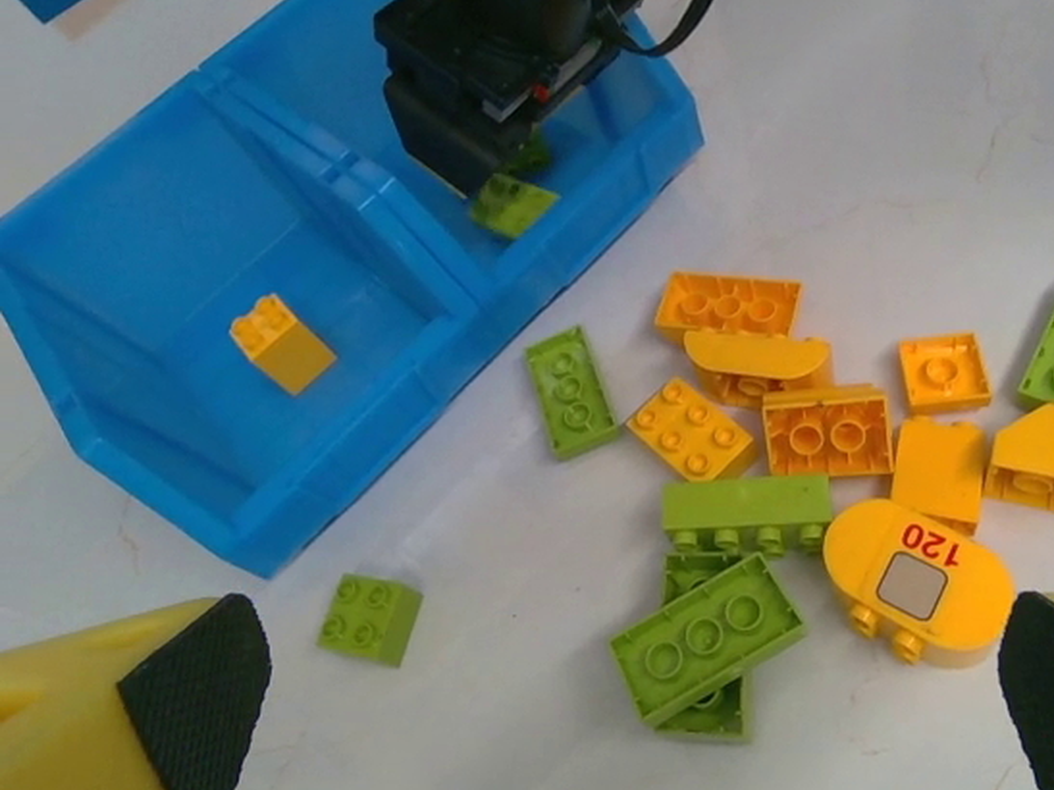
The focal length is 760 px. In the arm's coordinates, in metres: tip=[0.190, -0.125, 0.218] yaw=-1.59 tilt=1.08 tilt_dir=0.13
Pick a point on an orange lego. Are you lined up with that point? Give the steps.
Orange lego: pixel (282, 343)
Spot straight below the gripper: (794, 786)
Offset right in the image ≈ -0.233 m
Offset up in the image ≈ 0.205 m
Image right, in the arm's axes = (cos(yaw), sin(yaw)) = (cos(-1.59), sin(-1.59)) = (-0.019, -1.000)
Image up, in the arm's axes = (-sin(yaw), cos(yaw)) = (1.000, -0.019)
Move = offset right × image right + offset up × image up = -0.233 × (-0.019, -1.000) + 0.205 × (1.000, -0.019) = (0.209, 0.229) m
Goal = tip + move = (0.190, -0.125) + (0.209, 0.229) = (0.399, 0.104) m
Distance to move = √(0.209² + 0.229²) = 0.310 m
Lined up (within 0.02 m)? 0.310 ≥ 0.02, so no
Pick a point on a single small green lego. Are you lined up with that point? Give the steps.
Single small green lego: pixel (370, 619)
Spot straight below the gripper: (794, 786)
Offset right in the image ≈ -0.166 m
Offset up in the image ≈ 0.065 m
Image right, in the arm's axes = (cos(yaw), sin(yaw)) = (cos(-1.59), sin(-1.59)) = (-0.019, -1.000)
Image up, in the arm's axes = (-sin(yaw), cos(yaw)) = (1.000, -0.019)
Move = offset right × image right + offset up × image up = -0.166 × (-0.019, -1.000) + 0.065 × (1.000, -0.019) = (0.068, 0.165) m
Goal = tip + move = (0.190, -0.125) + (0.068, 0.165) = (0.258, 0.040) m
Distance to move = √(0.068² + 0.165²) = 0.178 m
Lined up (within 0.02 m)? 0.178 ≥ 0.02, so no
